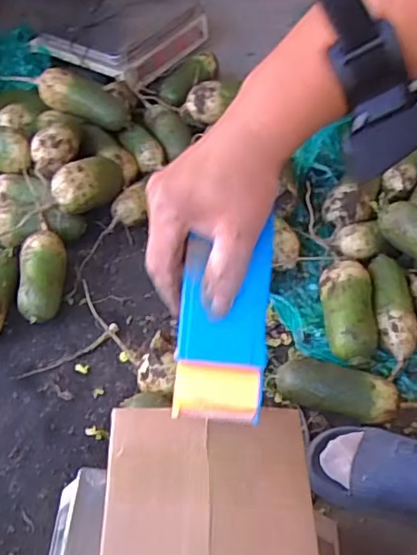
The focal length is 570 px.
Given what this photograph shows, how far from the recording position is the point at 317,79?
1.137ft

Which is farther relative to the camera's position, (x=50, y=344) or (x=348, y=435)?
(x=50, y=344)

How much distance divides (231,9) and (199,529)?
1.380 meters

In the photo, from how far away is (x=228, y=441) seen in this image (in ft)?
1.362

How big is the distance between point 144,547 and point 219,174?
0.248 metres

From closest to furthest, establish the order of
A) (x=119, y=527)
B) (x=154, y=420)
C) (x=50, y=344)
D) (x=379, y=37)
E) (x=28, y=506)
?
(x=379, y=37)
(x=119, y=527)
(x=154, y=420)
(x=28, y=506)
(x=50, y=344)

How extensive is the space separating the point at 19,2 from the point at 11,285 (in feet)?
3.028

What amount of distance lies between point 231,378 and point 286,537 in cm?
11.7

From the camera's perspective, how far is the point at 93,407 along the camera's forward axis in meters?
0.747

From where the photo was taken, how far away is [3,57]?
1154mm

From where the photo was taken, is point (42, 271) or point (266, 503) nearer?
point (266, 503)

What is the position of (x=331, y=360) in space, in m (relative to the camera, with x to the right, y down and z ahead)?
(0.172, 0.119, 0.813)

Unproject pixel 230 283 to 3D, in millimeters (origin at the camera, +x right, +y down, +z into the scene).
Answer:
(14, 5, 373)

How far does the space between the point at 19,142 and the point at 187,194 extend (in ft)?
2.196

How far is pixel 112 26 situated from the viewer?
3.918 feet

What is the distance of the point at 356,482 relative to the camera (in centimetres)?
65.6

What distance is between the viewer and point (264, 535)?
0.380 meters

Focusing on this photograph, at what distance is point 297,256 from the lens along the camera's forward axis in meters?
0.903

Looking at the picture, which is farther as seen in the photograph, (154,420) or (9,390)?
(9,390)

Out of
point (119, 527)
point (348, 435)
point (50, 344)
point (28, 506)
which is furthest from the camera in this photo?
point (50, 344)

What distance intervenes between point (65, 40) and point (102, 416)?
2.629 ft

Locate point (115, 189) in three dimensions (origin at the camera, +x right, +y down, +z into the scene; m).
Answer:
(-0.155, -0.143, 0.940)

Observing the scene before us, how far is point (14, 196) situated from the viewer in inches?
37.20
